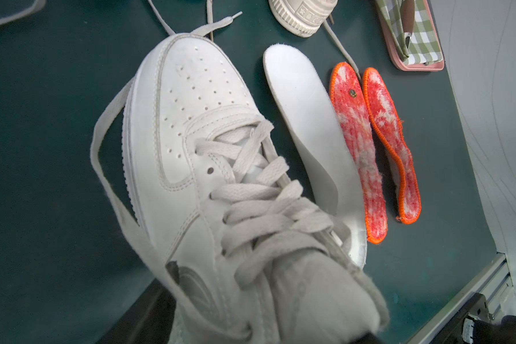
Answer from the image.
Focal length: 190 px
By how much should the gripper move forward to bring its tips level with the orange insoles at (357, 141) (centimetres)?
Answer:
Along where the gripper points, the separation between its tips and the orange insoles at (357, 141) is 17.3 cm.
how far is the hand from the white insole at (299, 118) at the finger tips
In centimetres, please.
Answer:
The white insole at (299, 118) lies roughly 15.3 cm from the fingertips.
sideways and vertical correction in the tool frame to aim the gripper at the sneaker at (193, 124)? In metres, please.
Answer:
To line the gripper up with the sneaker at (193, 124) in its own frame, it should move 0.028 m to the left and 0.056 m up.
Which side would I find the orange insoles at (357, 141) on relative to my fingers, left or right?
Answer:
Relative to the end effector, the orange insoles at (357, 141) falls on the right.
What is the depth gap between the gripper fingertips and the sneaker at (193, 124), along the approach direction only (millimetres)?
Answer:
In the pointing direction, the distance still to close between the jaws and the sneaker at (193, 124) is 54 mm.
